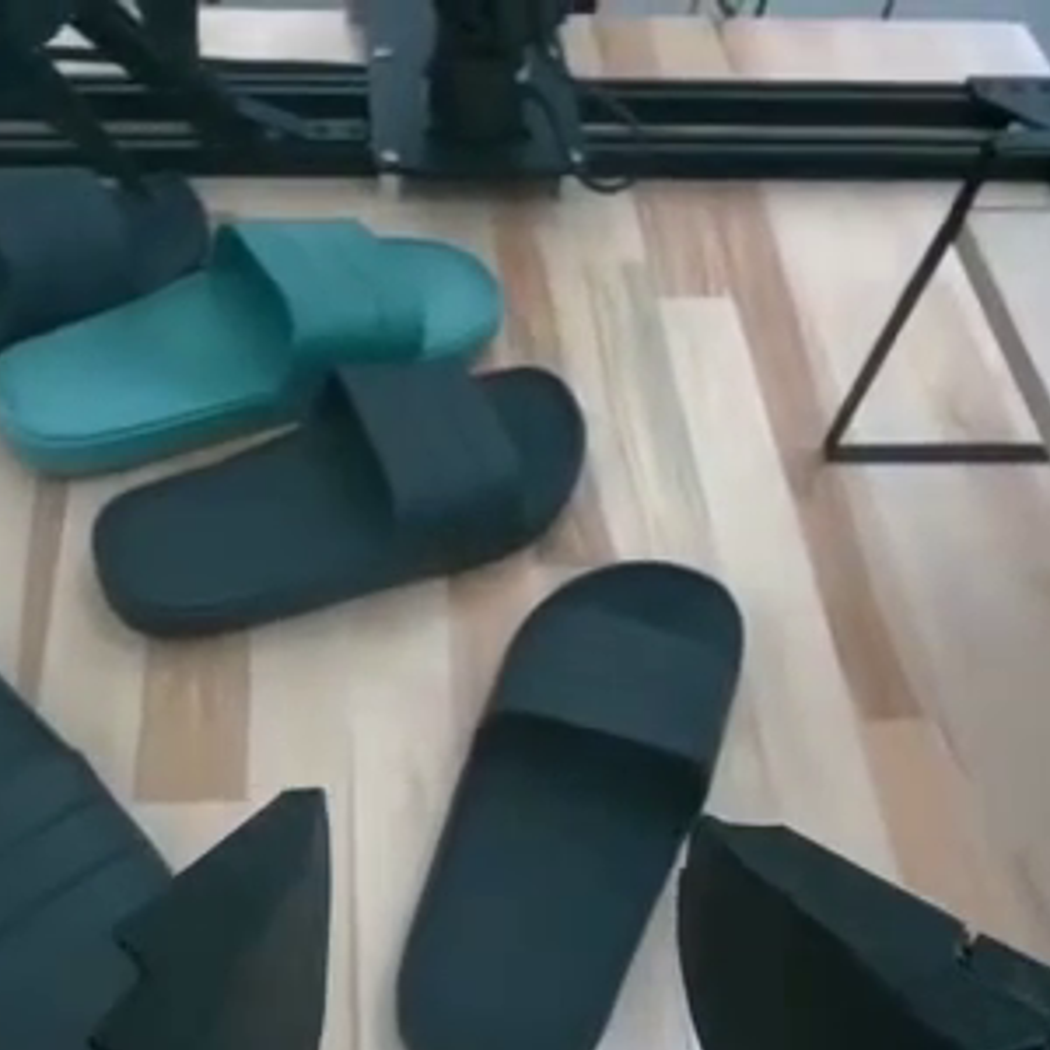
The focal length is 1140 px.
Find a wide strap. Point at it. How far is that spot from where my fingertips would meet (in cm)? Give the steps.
Where the fingertips would meet: pixel (506, 825), depth ~ 10.9 cm
Wide strap: pixel (607, 677), depth ~ 43.2 cm
Ahead = object depth - fingertip depth = 43.2 - 10.9 = 32.3 cm
Right of the fingertips ~ 7.0 cm
Down from the fingertips ~ -0.1 cm
Total distance = sqrt(ahead**2 + right**2 + down**2) = sqrt(32.3**2 + 7.0**2 + (-0.1)**2) = 33.0 cm
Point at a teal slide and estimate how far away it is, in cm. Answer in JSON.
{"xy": [187, 369], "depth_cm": 55.4}
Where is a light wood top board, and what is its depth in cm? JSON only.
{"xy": [946, 722], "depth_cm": 49.6}
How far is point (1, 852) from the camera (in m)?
0.387
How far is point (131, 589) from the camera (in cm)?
48.4
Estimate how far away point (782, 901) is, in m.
0.081
